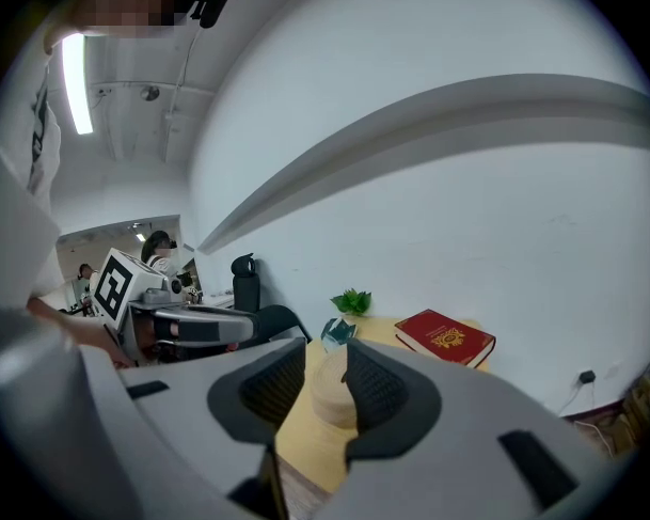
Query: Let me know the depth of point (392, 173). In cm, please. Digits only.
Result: 55.2
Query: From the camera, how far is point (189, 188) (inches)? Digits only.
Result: 90.5
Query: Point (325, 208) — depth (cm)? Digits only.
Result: 78.1
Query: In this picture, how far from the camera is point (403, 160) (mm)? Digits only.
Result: 513
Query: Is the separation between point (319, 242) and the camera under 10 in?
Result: No
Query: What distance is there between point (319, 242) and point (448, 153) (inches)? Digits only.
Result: 27.0
